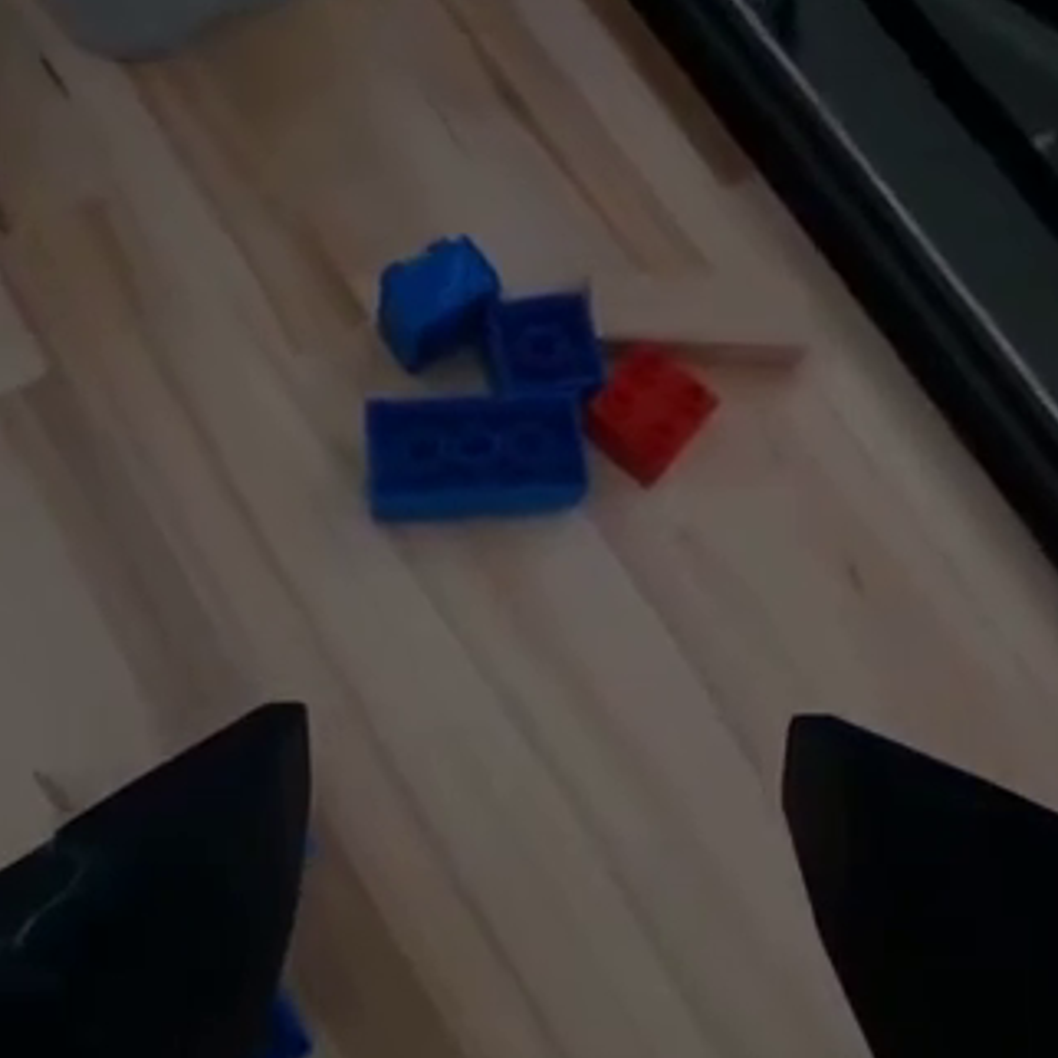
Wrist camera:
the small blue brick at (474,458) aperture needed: 1.4 in.
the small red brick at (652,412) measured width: 1.2 in.
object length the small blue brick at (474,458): 2.5 in.
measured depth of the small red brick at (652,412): 13.0 in.
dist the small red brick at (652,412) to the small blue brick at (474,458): 2.3 in.
